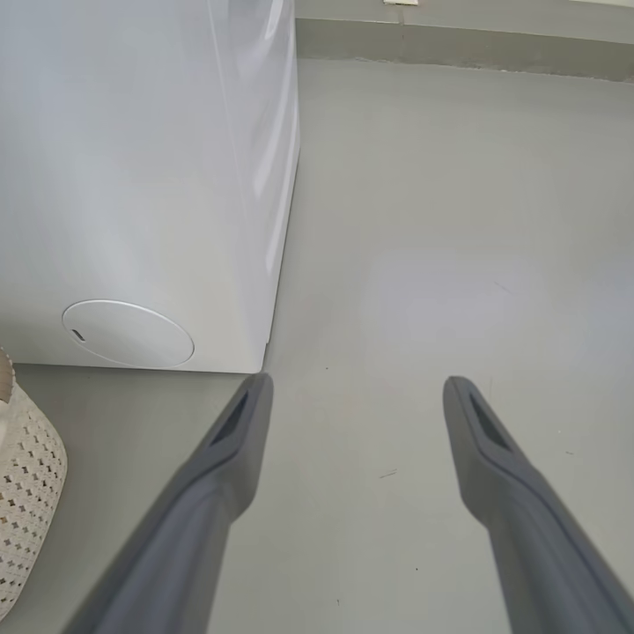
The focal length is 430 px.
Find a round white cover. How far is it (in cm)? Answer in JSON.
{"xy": [128, 333], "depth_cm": 36.0}
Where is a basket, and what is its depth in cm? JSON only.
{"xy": [18, 493], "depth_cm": 29.2}
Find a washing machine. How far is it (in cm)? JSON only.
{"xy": [45, 177], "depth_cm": 23.3}
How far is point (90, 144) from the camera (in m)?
0.216
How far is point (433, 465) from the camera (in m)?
0.384
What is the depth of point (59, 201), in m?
0.245
